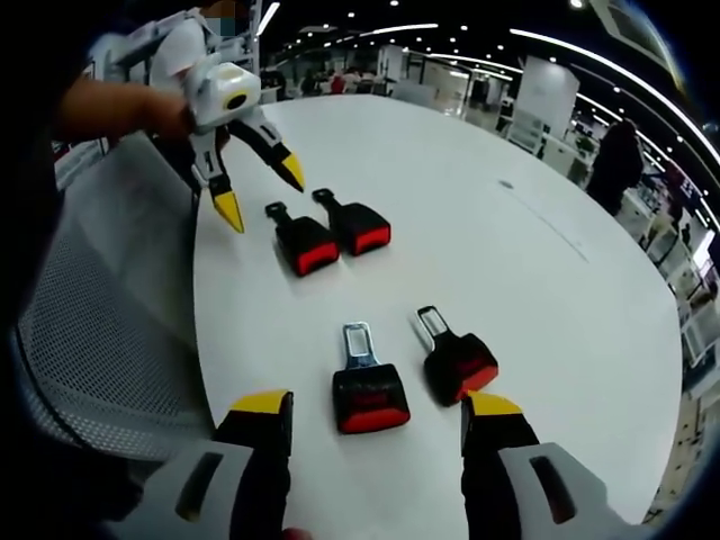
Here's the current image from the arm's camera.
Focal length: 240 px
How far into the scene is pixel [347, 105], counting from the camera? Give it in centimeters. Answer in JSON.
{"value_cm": 97.2}

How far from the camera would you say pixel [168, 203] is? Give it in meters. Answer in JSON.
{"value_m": 0.277}

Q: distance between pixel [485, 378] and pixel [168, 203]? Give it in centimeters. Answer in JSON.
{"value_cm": 48.3}

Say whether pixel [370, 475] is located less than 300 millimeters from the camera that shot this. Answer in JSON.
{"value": true}

